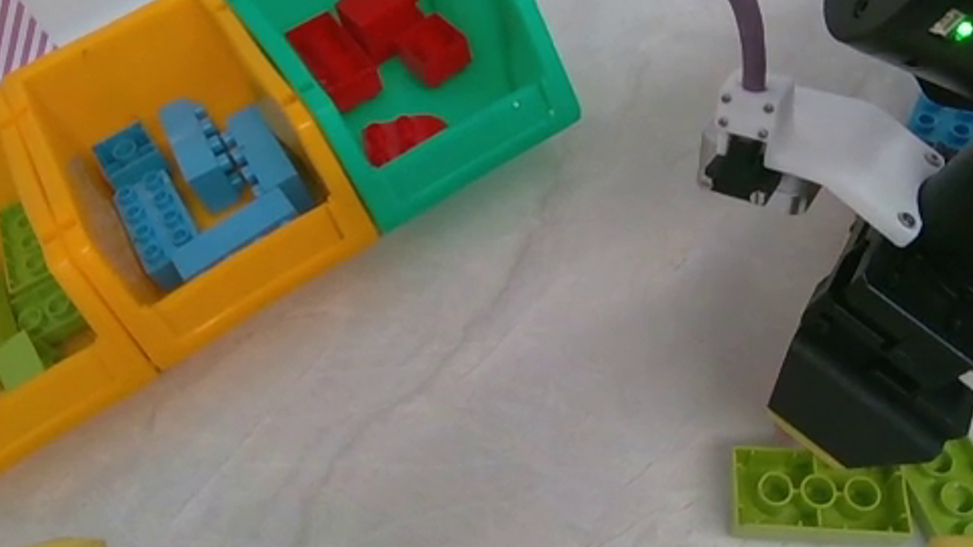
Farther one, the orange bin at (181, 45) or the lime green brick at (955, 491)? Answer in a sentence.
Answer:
Of the orange bin at (181, 45) and the lime green brick at (955, 491), the one farther from the camera is the orange bin.
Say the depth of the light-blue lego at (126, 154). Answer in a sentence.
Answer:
Seen from the camera, the light-blue lego at (126, 154) lies at a depth of 44.2 centimeters.
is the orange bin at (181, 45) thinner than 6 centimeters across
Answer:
nope
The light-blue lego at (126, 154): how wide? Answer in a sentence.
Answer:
Width-wise, the light-blue lego at (126, 154) comes in at 3.1 centimeters.
